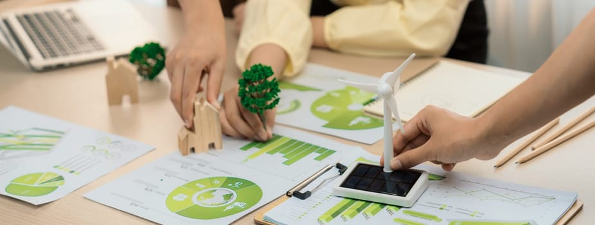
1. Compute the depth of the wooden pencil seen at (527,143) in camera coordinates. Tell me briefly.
About 4.5 ft.
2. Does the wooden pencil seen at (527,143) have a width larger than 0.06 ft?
no
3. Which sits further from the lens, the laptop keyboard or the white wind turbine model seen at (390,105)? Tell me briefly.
The laptop keyboard is more distant.
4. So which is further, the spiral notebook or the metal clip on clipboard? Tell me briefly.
The more distant is the spiral notebook.
